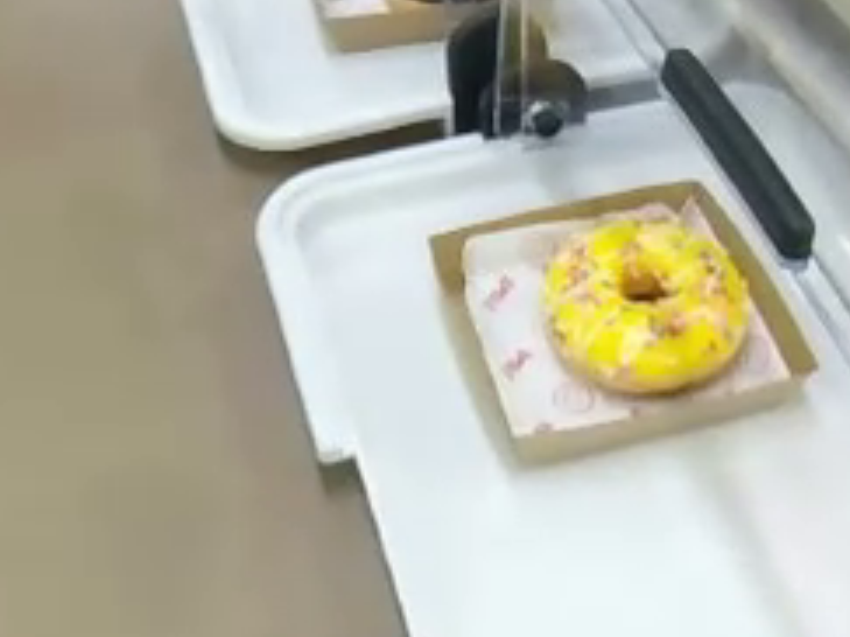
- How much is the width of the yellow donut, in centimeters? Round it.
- ~9 centimetres
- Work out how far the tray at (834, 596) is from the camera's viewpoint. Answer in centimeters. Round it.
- ~48 centimetres
